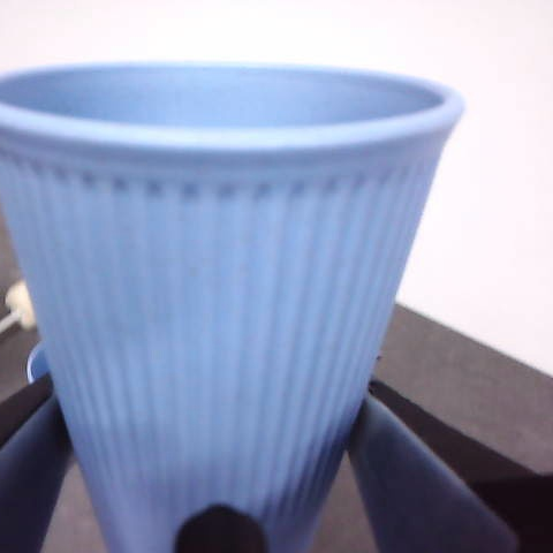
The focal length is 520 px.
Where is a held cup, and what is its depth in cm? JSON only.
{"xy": [214, 287], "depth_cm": 6.5}
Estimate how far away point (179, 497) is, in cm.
8.9
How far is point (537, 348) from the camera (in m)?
0.800
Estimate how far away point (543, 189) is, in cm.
67.7
